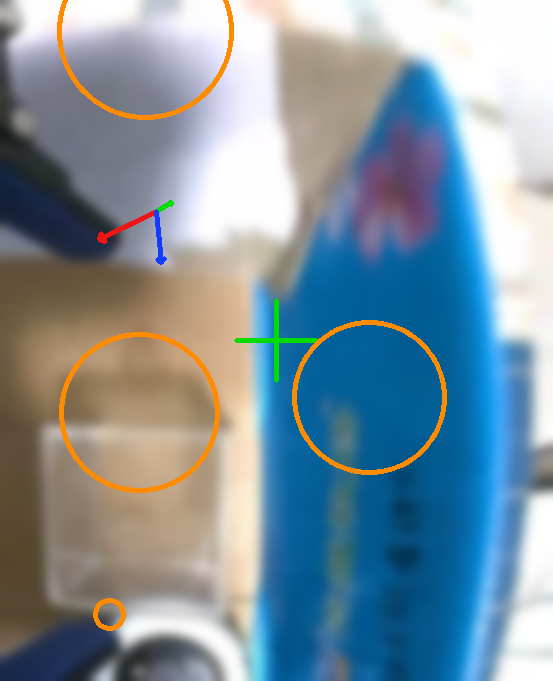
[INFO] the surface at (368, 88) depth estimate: 14.4 cm
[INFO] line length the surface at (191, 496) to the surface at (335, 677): 11.3 cm
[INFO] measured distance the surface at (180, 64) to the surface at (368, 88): 6.7 cm
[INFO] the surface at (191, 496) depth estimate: 20.9 cm
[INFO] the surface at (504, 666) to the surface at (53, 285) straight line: 77.7 cm
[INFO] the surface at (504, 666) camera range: 49.6 cm
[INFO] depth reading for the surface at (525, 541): 53.6 cm
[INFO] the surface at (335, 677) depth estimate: 13.4 cm
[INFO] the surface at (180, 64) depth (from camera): 14.0 cm
